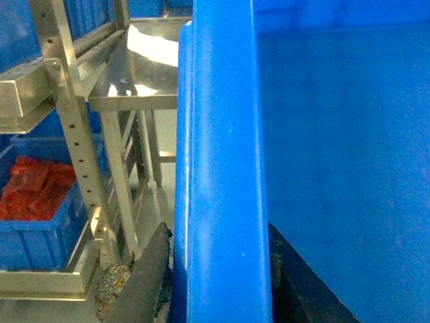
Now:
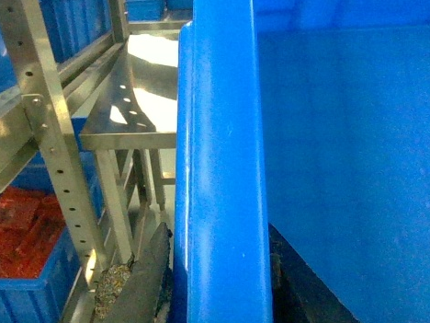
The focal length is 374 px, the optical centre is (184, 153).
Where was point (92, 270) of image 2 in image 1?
[97, 219]
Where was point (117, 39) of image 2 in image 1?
[119, 26]
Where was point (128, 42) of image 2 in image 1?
[128, 31]
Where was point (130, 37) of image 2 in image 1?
[131, 26]
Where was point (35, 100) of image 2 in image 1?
[54, 63]
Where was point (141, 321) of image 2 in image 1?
on the gripper
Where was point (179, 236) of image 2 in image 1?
on the gripper
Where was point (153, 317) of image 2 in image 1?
on the gripper
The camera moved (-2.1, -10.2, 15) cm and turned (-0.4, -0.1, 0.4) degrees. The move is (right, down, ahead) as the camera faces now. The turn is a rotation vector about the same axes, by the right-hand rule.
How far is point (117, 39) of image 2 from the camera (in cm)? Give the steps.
Match in image 1: (119, 26)
Lens distortion: small
With the camera's turn undone = (119, 26) rotated by (0.4, 0.1, -0.4) degrees = (119, 24)
Shift in y = 24 - 39 = -15 px
Pixels from centre = 24 - 153 = -129 px
Depth = (focal length * move down - pixels from centre * move ahead) / shift = (374 * (-10.2) - (-129) * 15) / (-15) = (-3814.8 - (-1935)) / (-15) = -1879.8 / (-15) = 125.3 cm
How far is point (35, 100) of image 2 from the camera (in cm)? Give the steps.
Match in image 1: (54, 63)
Lens distortion: small
With the camera's turn undone = (54, 63) rotated by (0.4, 0.1, -0.4) degrees = (54, 61)
Shift in y = 61 - 100 = -39 px
Pixels from centre = 61 - 153 = -92 px
Depth = (focal length * move down - pixels from centre * move ahead) / shift = (374 * (-10.2) - (-92) * 15) / (-39) = (-3814.8 - (-1380)) / (-39) = -2434.8 / (-39) = 62.4 cm
